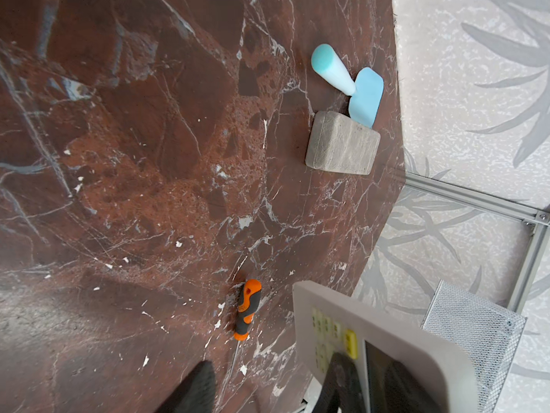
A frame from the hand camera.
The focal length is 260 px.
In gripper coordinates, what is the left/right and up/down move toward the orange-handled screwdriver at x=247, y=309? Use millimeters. 62 millimeters to the left, 139 millimeters down
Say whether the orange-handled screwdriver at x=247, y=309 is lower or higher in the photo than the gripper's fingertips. higher
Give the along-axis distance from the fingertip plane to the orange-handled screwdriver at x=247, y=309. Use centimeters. 18.1 centimeters
